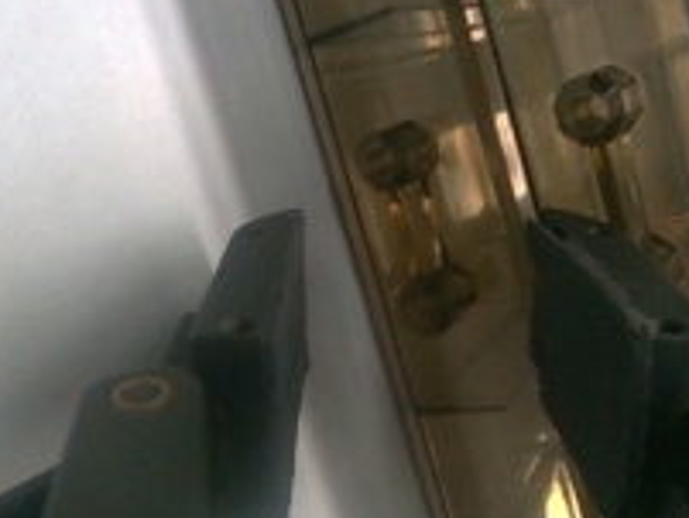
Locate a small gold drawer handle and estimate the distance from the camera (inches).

(409, 221), 4.9 inches

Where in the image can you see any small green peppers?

The camera can't see the small green peppers from here.

